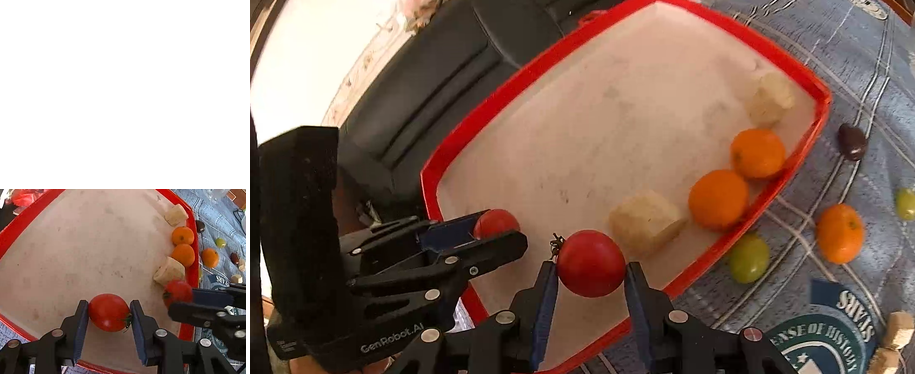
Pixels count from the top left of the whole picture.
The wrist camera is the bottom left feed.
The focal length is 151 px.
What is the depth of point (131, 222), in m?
0.203
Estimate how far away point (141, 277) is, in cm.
16.9
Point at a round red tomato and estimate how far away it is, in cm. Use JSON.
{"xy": [108, 312], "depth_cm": 10.3}
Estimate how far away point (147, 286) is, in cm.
16.6
